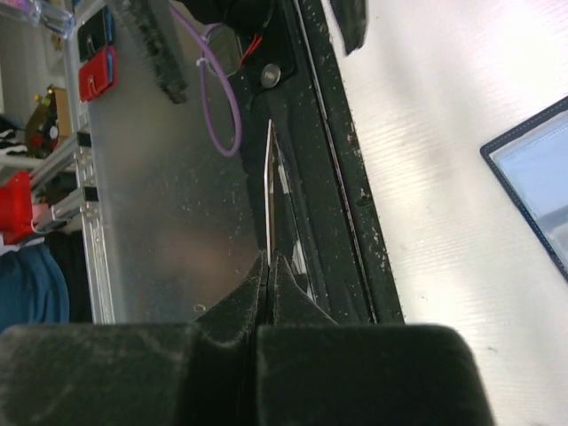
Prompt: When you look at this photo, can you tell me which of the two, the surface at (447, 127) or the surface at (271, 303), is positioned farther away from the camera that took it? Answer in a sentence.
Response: Of the surface at (447, 127) and the surface at (271, 303), the more distant from the viewpoint is the surface at (447, 127).

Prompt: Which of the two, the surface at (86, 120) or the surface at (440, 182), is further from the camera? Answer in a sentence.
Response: For the surface at (86, 120) versus the surface at (440, 182), the deeper object is the surface at (86, 120).

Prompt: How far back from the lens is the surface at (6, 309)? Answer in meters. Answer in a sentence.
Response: In camera coordinates, the surface at (6, 309) has a depth of 0.787 m.

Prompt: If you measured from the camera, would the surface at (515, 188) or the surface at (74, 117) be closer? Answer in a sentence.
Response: Between the surface at (74, 117) and the surface at (515, 188), the nearer to the camera turns out to be the surface at (515, 188).

